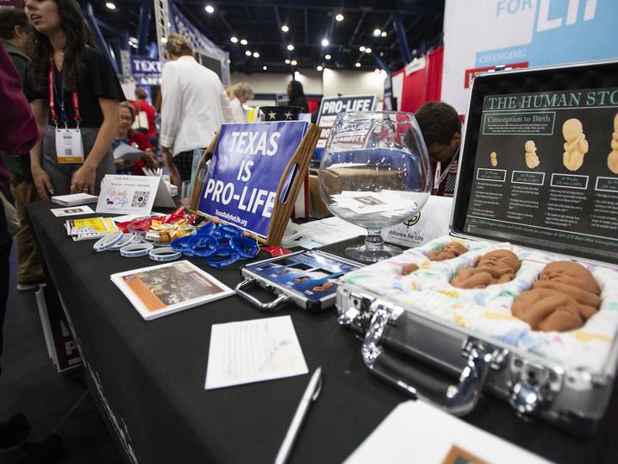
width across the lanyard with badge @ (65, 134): 85 mm
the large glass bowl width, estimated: 210 mm
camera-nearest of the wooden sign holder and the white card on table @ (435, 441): The white card on table
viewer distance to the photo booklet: 648 mm
